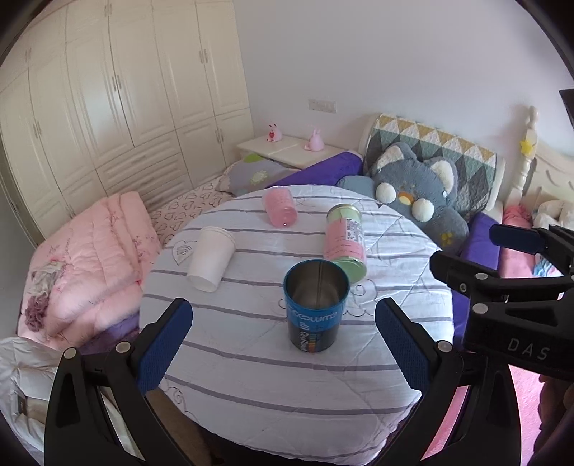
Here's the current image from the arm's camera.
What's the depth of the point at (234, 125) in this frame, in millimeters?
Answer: 1943 mm
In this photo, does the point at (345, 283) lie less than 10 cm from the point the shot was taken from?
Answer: No
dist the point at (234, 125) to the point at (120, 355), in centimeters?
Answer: 223.3 cm
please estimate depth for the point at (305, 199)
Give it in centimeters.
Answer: 51.6 cm
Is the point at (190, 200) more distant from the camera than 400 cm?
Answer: No
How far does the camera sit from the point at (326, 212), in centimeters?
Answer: 47.2 cm
